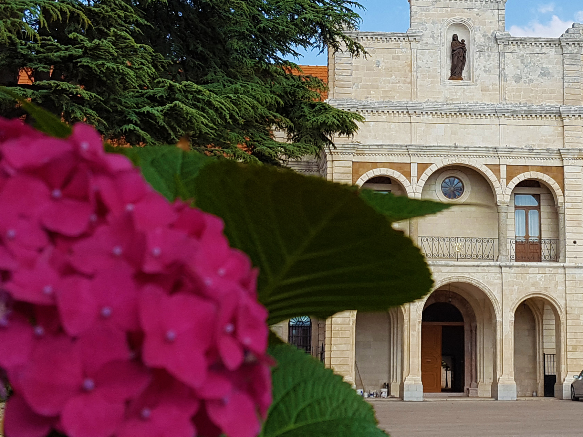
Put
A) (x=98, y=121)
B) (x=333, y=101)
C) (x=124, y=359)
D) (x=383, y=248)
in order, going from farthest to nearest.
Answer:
(x=333, y=101), (x=98, y=121), (x=383, y=248), (x=124, y=359)

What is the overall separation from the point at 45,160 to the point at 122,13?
18073 mm

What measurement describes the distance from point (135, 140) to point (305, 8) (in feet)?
17.2

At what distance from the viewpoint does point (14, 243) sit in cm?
87

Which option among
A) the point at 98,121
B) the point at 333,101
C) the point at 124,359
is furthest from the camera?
the point at 333,101

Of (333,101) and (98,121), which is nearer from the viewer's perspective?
(98,121)

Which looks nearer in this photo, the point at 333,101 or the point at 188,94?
the point at 188,94

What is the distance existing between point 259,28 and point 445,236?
17.8m

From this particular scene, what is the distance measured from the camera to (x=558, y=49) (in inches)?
1480

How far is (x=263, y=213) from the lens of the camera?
1083 millimetres

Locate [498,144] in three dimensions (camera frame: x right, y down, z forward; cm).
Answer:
(653, -233, 3730)

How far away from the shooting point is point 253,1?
21.6 meters

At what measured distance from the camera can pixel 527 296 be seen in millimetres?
37192

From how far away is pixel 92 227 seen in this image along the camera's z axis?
0.90 meters

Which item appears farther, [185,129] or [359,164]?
[359,164]

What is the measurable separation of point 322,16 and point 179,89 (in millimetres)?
4460

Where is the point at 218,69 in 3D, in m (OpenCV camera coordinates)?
(-1.29, -2.67, 21.56)

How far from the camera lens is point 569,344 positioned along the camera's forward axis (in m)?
37.1

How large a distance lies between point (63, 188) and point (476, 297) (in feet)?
125

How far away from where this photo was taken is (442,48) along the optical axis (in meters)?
37.8

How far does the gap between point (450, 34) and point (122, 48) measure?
21.3 meters

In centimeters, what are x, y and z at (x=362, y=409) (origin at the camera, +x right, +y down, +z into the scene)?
(7, 20, 126)

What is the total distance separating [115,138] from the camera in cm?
1782
